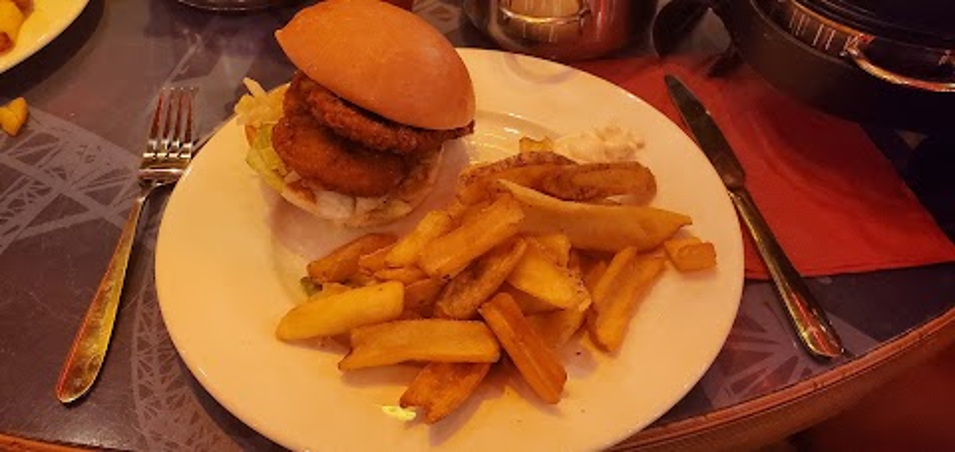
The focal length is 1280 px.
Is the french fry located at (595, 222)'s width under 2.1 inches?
Yes.
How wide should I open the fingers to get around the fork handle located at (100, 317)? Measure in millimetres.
About 14 millimetres.
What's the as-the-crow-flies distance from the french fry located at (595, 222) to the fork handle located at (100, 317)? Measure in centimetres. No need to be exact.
About 24 centimetres.
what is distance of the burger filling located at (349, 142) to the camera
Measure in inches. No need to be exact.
About 27 inches.
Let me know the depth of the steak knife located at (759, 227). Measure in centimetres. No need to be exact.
About 66 centimetres.
